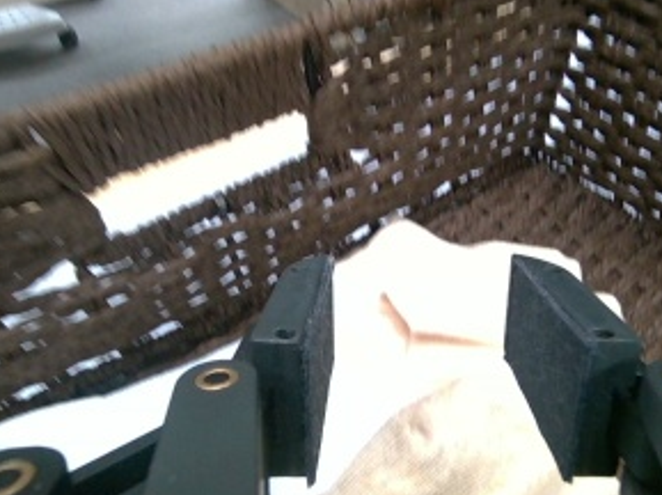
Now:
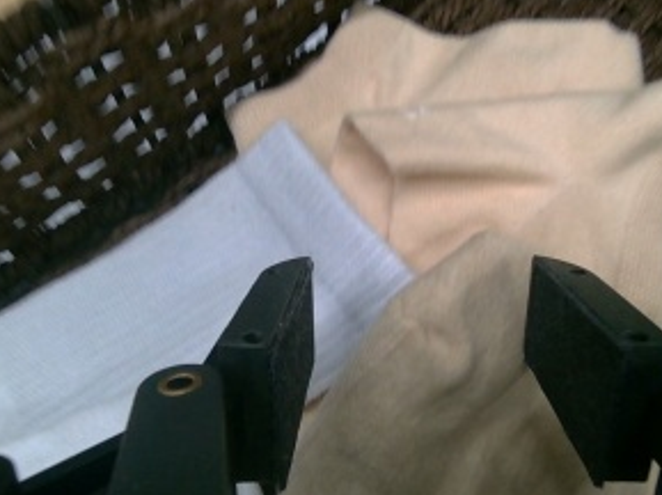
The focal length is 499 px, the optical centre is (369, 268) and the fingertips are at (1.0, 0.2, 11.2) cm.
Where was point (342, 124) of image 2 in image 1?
[379, 297]
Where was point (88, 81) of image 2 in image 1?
[223, 246]
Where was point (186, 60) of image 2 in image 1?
[282, 240]
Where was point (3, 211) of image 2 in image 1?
[136, 321]
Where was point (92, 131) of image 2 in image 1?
[211, 277]
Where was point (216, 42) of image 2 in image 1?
[302, 231]
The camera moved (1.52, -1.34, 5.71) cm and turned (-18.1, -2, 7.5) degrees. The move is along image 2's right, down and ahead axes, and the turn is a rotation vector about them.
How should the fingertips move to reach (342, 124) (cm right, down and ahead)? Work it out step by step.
In image 1: (379, 297)
Lens distortion: small
Corrected for the turn = (379, 297) rotated by (18.1, 2, -7.5) degrees = (390, 134)
Shift in x = 390 - 342 = 48 px
Pixels from centre = 390 - 369 = 21 px
Depth = (focal length · move right - pixels from centre · move ahead) / shift = (499 · 1.52 - 21 · 5.71) / 48 = (758.48 - 119.91) / 48 = 638.57 / 48 = 13.3 cm
Right of the camera = (x - centre x) · depth / focal length = (342 - 369) · 13.3 / 499 = -0.7 cm
Down from the camera = (y - centre y) · depth / focal length = (124 - 268) · 13.3 / 499 = -3.8 cm
Offset = (right, down, depth) - fingertips = (-0.7, -3.8, 13.3) - (1.0, 0.2, 11.2) = (-1.7, -4.0, 2.1) cm
Between the fingers? no
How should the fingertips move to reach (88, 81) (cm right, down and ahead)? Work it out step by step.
In image 1: (223, 246)
Lens distortion: small
Corrected for the turn = (223, 246) rotated by (18.1, 2, -7.5) degrees = (221, 102)
Shift in x = 221 - 88 = 133 px
Pixels from centre = 221 - 369 = -148 px
Depth = (focal length · move right - pixels from centre · move ahead) / shift = (499 · 1.52 - (-148) · 5.71) / 133 = (758.48 - (-845.08)) / 133 = 1603.56 / 133 = 12.1 cm
Right of the camera = (x - centre x) · depth / focal length = (88 - 369) · 12.1 / 499 = -6.8 cm
Down from the camera = (y - centre y) · depth / focal length = (81 - 268) · 12.1 / 499 = -4.5 cm
Offset = (right, down, depth) - fingertips = (-6.8, -4.5, 12.1) - (1.0, 0.2, 11.2) = (-7.8, -4.7, 0.9) cm
Between the fingers? no
